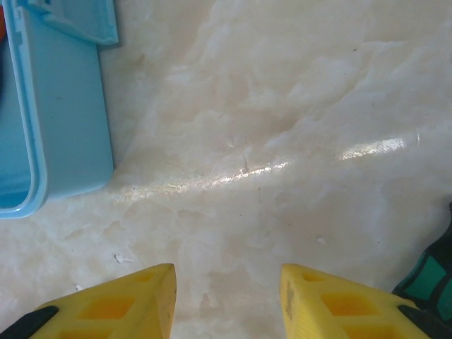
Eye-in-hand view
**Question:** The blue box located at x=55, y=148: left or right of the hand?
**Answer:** left

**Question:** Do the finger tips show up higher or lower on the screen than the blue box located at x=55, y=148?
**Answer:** lower

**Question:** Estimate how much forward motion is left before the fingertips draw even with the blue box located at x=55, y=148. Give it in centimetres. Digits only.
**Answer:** 7.6

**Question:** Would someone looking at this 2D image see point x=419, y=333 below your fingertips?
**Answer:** yes

